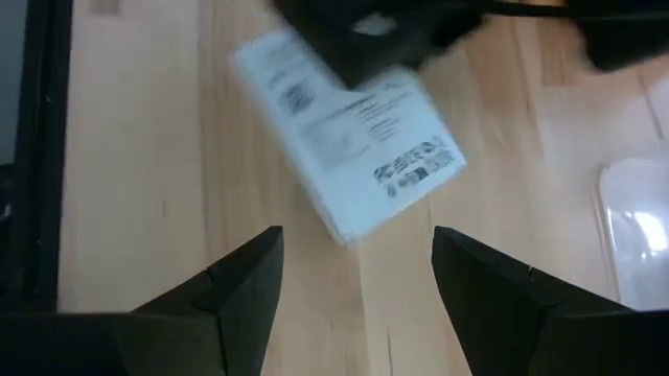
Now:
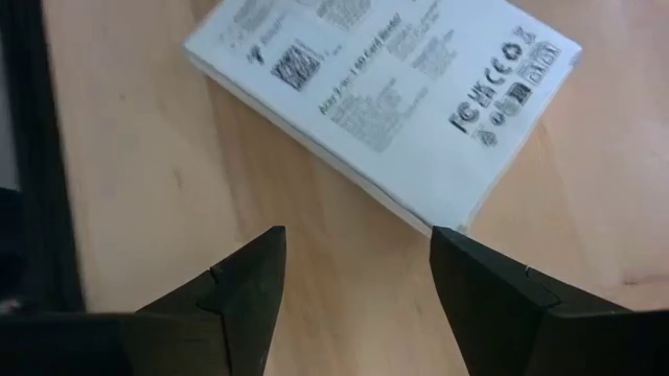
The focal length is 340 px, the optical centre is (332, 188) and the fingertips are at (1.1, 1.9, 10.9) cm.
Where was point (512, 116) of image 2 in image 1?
[411, 185]
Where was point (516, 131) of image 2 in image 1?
[410, 195]
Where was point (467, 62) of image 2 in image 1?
[400, 141]
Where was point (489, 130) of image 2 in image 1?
[394, 187]
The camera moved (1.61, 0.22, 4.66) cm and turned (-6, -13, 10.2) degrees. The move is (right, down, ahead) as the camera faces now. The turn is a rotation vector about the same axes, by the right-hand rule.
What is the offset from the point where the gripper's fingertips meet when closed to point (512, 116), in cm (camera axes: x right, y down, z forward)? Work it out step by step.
In image 1: (411, 185)
Lens distortion: small
With the camera's turn undone = (411, 185) rotated by (6, 13, -10.2) degrees = (494, 125)
Disparity in x = 494 - 512 = -18 px
Pixels from centre = 494 - 332 = 162 px
Depth = (focal length × move right - pixels from centre × move ahead) / disparity = (340 × 1.61 - 162 × 4.66) / (-18) = (547.4 - 754.92) / (-18) = -207.52 / (-18) = 11.5 cm
Right of the camera = (x - centre x) × depth / focal length = (512 - 332) × 11.5 / 340 = 6.1 cm
Down from the camera = (y - centre y) × depth / focal length = (116 - 188) × 11.5 / 340 = -2.4 cm
From the fingertips = (right, down, depth) - fingertips = (6.1, -2.4, 11.5) - (1.1, 1.9, 10.9) = (5.0, -4.3, 0.6) cm
Would the fingertips close on that exact spot? no
